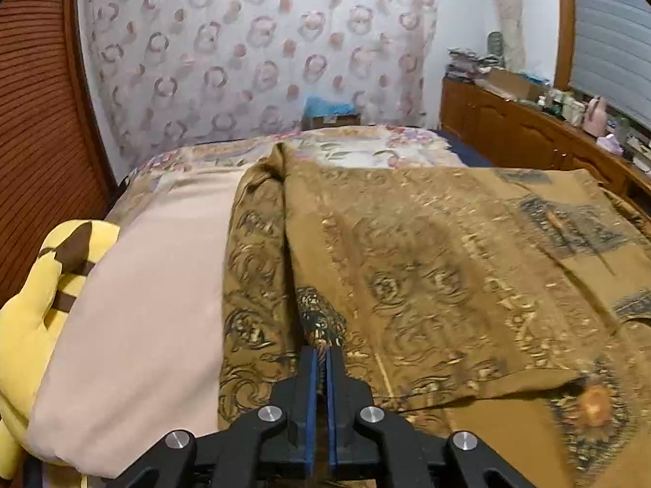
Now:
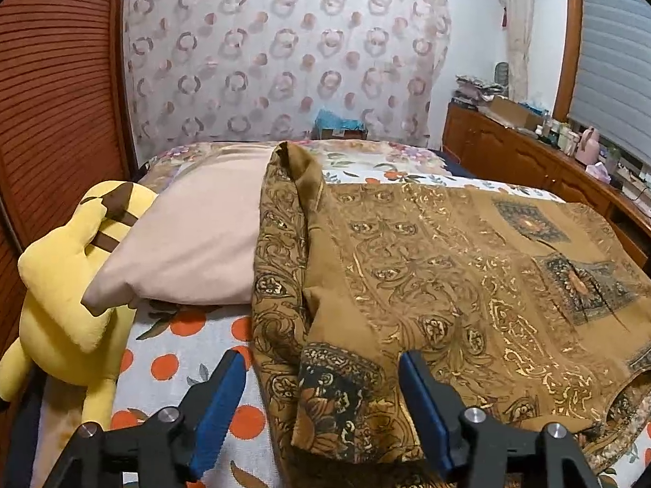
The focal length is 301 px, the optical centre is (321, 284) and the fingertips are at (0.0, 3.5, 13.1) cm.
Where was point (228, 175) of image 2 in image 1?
[180, 229]
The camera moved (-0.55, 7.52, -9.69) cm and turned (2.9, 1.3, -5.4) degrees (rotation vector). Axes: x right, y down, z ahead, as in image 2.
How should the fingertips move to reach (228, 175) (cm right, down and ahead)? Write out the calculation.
Same point in image 1: (180, 229)
Lens distortion: too large to triangulate
Estimated depth ≈ 28.2 cm
Right of the camera ≈ -9.4 cm
Down from the camera ≈ -11.1 cm
Offset = (right, down, depth) − fingertips = (-9.4, -11.1, 28.2) − (0.0, 3.5, 13.1) = (-9.4, -14.6, 15.1) cm
Between the fingers? no
